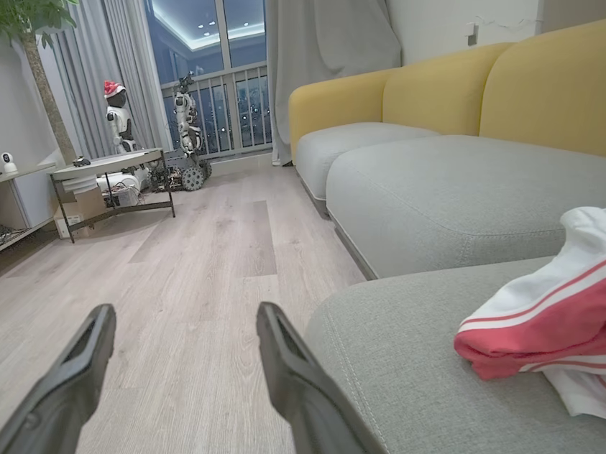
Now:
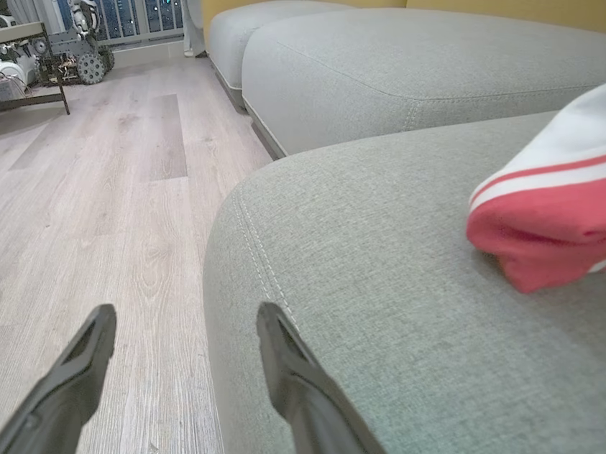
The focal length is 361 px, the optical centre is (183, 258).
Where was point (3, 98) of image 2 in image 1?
[122, 203]
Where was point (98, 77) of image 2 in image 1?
[198, 185]
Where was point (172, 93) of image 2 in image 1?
[262, 199]
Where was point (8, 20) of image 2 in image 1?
[131, 143]
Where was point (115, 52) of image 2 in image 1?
[212, 163]
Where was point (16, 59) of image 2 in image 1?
[133, 172]
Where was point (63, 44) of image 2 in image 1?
[171, 160]
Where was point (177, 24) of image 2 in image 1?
[266, 140]
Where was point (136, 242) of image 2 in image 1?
[234, 330]
